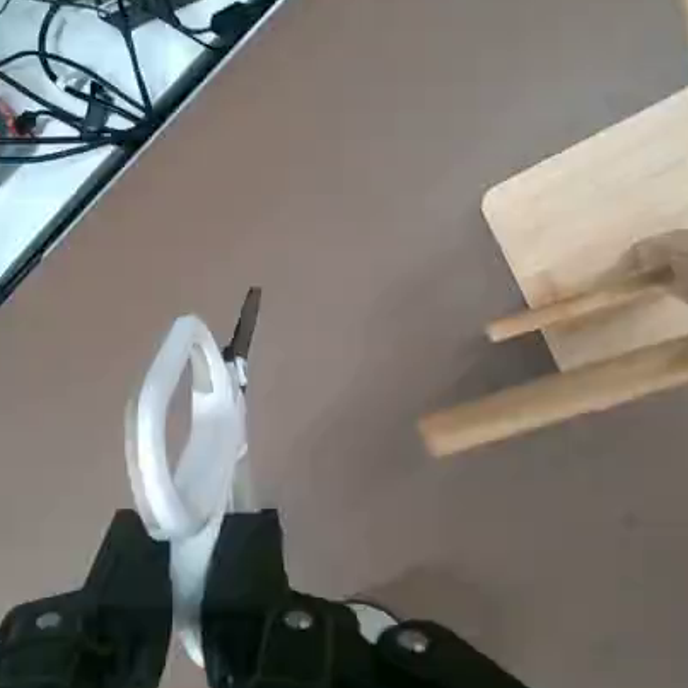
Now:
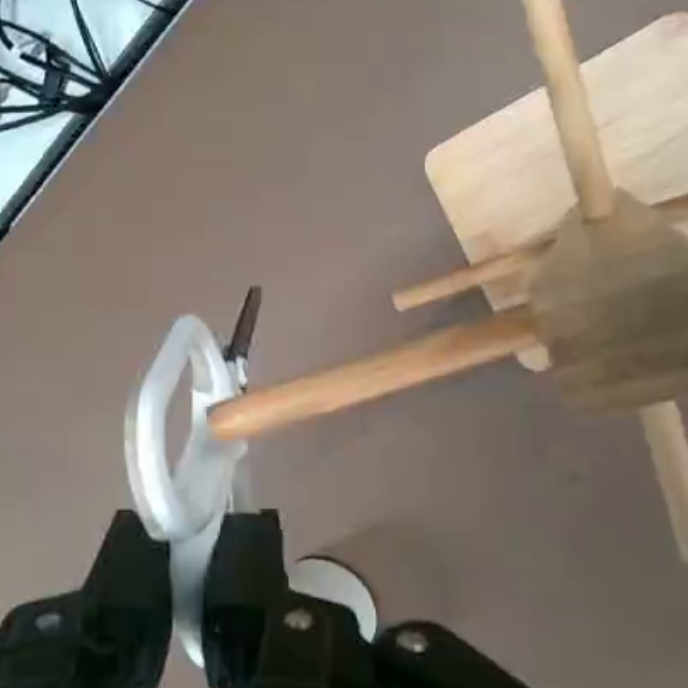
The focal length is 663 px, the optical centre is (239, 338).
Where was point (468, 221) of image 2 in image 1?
[525, 261]
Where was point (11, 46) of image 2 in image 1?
[55, 79]
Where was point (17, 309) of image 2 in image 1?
[43, 342]
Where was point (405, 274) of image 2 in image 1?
[457, 312]
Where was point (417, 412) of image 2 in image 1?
[467, 452]
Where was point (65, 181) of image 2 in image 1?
[103, 214]
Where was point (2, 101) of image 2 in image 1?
[42, 132]
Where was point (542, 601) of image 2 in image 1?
[596, 650]
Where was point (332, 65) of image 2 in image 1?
[387, 106]
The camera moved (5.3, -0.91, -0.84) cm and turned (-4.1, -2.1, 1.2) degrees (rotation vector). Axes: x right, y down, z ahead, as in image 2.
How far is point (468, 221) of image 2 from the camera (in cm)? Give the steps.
Same point in image 1: (525, 261)
Lens distortion: small
With the camera's turn undone = (525, 261) rotated by (4.1, 2.1, -1.2) degrees = (556, 204)
Shift in x = 556 - 468 = 88 px
Pixels from centre = 556 - 239 = 317 px
Depth = (focal length * move right - pixels from centre * move ahead) / shift = (663 * 5.3 - 317 * (-0.84)) / 88 = (3513.9 - (-266.28)) / 88 = 3780.18 / 88 = 43.0 cm
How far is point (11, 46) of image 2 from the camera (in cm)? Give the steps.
Same point in image 1: (55, 79)
Lens distortion: small
With the camera's turn undone = (55, 79) rotated by (4.1, 2.1, -1.2) degrees = (70, 29)
Shift in x = 70 - 11 = 59 px
Pixels from centre = 70 - 239 = -169 px
Depth = (focal length * move right - pixels from centre * move ahead) / shift = (663 * 5.3 - (-169) * (-0.84)) / 59 = (3513.9 - 141.96) / 59 = 3371.94 / 59 = 57.2 cm
